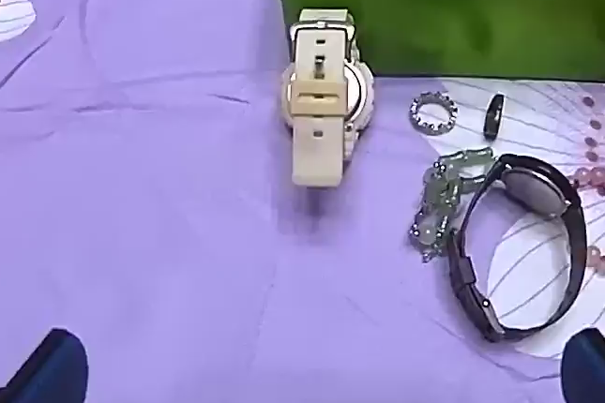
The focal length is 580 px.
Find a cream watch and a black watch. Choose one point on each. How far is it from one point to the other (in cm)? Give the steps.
Cream watch: pixel (329, 87), depth ≈ 21.2 cm
Black watch: pixel (533, 180), depth ≈ 22.3 cm
Difference across the image ≈ 9.0 cm
Depth difference = 22.3 − 21.2 = 1.1 cm
Total distance = √(difference across the image² + depth difference²) = √(9.0² + 1.1²) = 9.1 cm
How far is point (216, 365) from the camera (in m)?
0.213
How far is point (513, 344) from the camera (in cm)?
21.2
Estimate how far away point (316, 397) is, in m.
0.206
